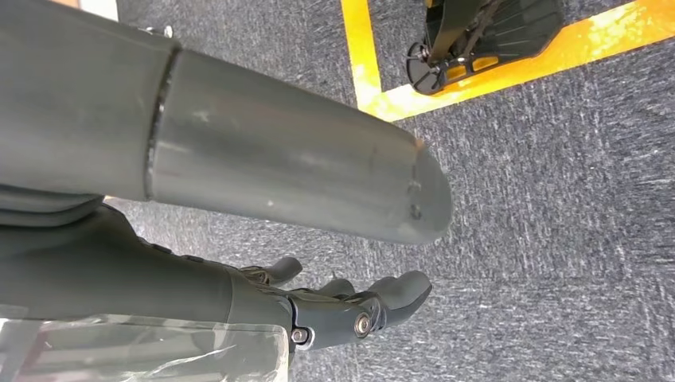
What's the range from the camera to the spot at <524, 189> (centimetres)?
=> 49.1
If I'm looking through this camera, how far away is the spot at <380, 74> (centimetres)?
=> 62.2
What's the camera's distance to the spot at <648, 229> (centimetres)?
=> 41.4
Find the depth of the spot at <555, 347>. Answer in centimetres.
=> 48.5
How far away from the viewer does the spot at <579, 72> sit (centimetres)?
=> 44.2
Straight-line distance, the spot at <524, 189> to the spot at <575, 283> (centimetres)?
=> 14.3
